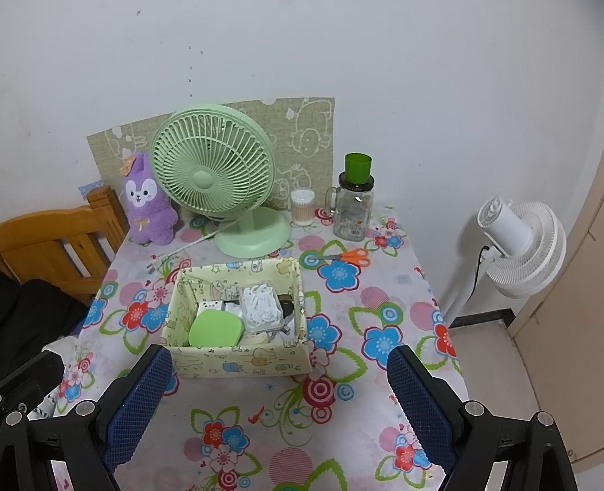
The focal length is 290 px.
Input: Compute the depth of point <432, 102> in camera coordinates.
Options: 37.5 inches | 22.2 inches
Output: 22.2 inches
Input: Along the viewing direction, how far away is point <319, 72>?
Options: 11.7 inches | 20.3 inches
Output: 20.3 inches
Input: Is the gap between the camera and point <380, 175> smaller than 11 inches?
Options: Yes | No
Output: No
Input: Now find how far point <380, 175> is from point <319, 72>.
Options: 24.9 inches | 5.4 inches | 53.8 inches | 11.6 inches
Output: 11.6 inches
Input: What is the direct line distance between point <364, 214> and point <396, 158>?
Options: 4.7 inches | 8.1 inches
Output: 8.1 inches
